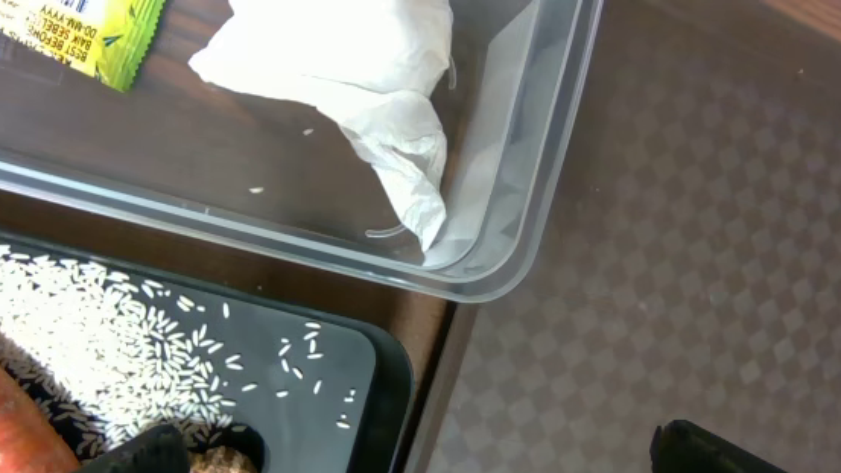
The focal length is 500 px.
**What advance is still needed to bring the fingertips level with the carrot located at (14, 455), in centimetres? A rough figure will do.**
6 centimetres

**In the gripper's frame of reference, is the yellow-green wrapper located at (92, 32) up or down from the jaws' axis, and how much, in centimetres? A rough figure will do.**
Up by 7 centimetres

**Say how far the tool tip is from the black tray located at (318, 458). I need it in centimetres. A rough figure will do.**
15 centimetres

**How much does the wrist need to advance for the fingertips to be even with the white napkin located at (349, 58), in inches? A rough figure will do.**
6 inches

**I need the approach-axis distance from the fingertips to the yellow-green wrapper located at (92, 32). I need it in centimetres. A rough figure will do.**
14 centimetres

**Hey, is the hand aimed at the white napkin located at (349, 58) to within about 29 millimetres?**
No

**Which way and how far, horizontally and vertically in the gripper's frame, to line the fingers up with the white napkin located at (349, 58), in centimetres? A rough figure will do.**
Left by 3 centimetres, up by 6 centimetres

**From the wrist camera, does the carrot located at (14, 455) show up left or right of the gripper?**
Left

